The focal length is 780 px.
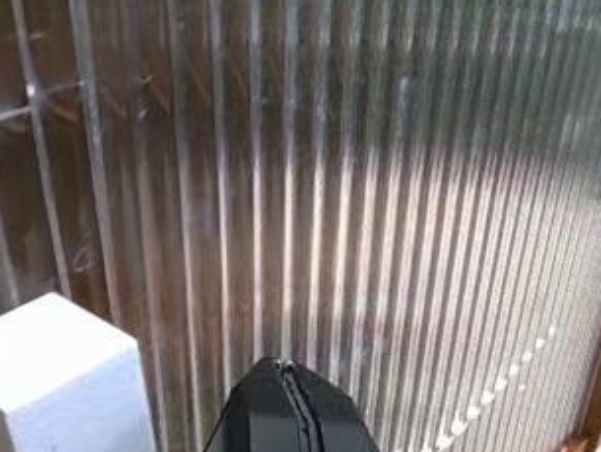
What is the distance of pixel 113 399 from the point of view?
8.2 cm

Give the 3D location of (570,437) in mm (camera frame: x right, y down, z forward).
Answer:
(103, 81, 299)

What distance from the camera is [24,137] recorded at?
96 millimetres

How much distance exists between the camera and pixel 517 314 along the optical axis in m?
0.219

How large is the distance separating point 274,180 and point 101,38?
35 millimetres

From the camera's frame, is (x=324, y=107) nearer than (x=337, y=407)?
No

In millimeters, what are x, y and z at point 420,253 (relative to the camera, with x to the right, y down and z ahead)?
(25, 6, 169)

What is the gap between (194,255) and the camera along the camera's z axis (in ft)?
0.381

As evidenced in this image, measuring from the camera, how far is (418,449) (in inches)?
7.66

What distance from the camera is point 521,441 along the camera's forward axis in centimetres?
24.5

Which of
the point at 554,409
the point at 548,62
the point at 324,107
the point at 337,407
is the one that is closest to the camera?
the point at 337,407

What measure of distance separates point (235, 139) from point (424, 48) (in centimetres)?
4.4

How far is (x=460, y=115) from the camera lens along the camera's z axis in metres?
0.155

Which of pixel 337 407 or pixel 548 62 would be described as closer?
pixel 337 407

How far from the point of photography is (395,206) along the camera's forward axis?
153 millimetres

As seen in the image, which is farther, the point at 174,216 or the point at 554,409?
the point at 554,409

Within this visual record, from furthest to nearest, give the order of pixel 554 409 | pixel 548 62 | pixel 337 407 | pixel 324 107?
pixel 554 409 → pixel 548 62 → pixel 324 107 → pixel 337 407

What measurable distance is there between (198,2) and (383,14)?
37 mm

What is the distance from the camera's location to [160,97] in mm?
105

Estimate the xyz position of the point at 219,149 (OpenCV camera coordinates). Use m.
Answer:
(-0.012, -0.011, 0.113)

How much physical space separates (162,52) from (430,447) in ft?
0.443

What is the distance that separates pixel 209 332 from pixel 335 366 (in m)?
0.043

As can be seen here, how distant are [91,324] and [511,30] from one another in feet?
0.351
